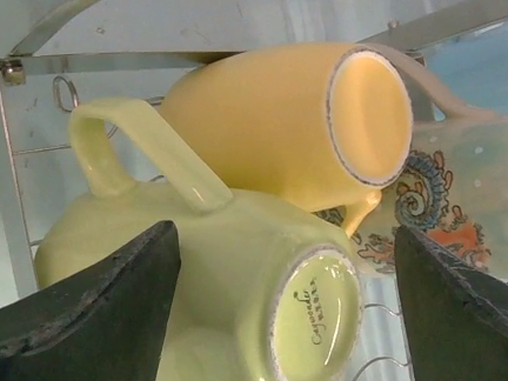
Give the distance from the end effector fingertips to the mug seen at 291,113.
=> The fingertips are 60 millimetres from the mug seen at 291,113.
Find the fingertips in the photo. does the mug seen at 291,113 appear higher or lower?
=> In the photo, the mug seen at 291,113 appears higher than the fingertips.
